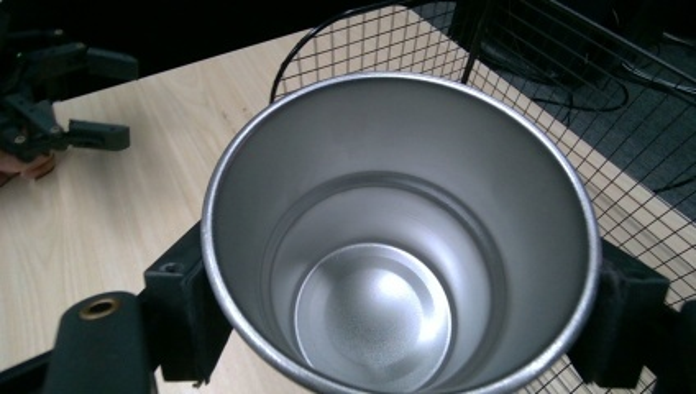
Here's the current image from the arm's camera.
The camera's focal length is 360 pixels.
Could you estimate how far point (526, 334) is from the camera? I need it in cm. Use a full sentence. Point (526, 334) is at a depth of 6.9 centimeters.
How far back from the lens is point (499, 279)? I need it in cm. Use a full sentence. The distance from the camera to point (499, 279) is 8.8 centimeters.
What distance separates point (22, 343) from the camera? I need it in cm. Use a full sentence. From the lens, point (22, 343) is about 26.4 centimeters away.
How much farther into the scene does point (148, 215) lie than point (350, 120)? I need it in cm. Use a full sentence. With point (350, 120) set to zero depth, point (148, 215) sits at 24.3 centimeters.
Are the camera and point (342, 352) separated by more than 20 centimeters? No.
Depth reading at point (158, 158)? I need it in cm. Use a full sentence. The z-distance from the camera to point (158, 158) is 37.4 centimeters.
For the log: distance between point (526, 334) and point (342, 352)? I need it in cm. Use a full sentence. Between point (526, 334) and point (342, 352), the distance is 5.1 centimeters.
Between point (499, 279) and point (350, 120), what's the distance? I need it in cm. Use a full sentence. As the crow flies, point (499, 279) to point (350, 120) is 5.4 centimeters.
